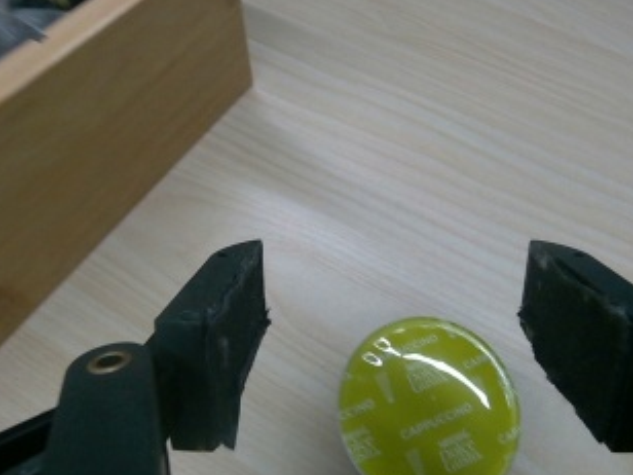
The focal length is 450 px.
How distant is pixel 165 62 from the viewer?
0.572 feet

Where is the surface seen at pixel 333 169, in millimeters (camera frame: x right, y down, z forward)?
(9, -32, 210)

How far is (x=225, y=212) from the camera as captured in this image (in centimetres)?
19.9

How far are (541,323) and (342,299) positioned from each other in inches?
4.07

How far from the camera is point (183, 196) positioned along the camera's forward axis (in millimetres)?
202

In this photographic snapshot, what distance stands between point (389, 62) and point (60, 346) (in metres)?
0.207

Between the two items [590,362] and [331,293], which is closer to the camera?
[590,362]

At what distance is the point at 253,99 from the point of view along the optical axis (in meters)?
0.232

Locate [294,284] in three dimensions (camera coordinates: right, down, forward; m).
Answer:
(-0.008, 0.019, 0.182)

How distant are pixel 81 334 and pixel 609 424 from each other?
17.1 cm

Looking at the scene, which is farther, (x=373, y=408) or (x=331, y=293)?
(x=331, y=293)

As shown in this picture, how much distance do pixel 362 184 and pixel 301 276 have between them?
5.4 centimetres

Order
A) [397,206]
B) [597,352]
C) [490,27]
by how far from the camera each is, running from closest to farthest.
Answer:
[597,352] < [397,206] < [490,27]

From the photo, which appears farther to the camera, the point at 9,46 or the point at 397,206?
the point at 397,206

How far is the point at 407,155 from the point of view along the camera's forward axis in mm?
215

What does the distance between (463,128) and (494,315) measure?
100mm

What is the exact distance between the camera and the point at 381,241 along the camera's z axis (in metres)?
0.191

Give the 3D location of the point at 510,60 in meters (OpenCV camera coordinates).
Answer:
(0.113, -0.103, 0.250)

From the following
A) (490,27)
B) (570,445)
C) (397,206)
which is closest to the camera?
(570,445)

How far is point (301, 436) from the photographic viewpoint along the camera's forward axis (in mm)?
154

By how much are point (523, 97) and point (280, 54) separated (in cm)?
13.5

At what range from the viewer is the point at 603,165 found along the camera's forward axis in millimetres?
212

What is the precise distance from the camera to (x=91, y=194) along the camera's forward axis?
17.3cm
